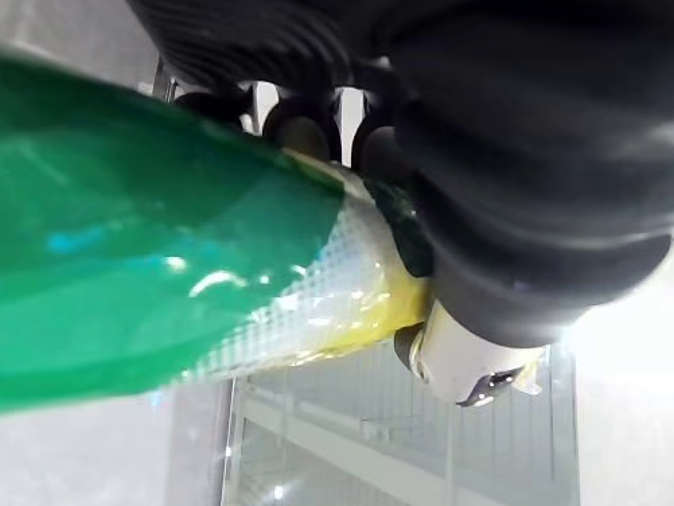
- Is point x=393, y=241 or is point x=172, y=349 the farther one from the camera?
= point x=393, y=241
- How far does the camera sit from point x=358, y=264 (centimeters)? Number only.
= 7.4
- What's the camera depth reading for the green translucent plastic tube near x=105, y=273 (centimeters)? Number only.
= 4.9
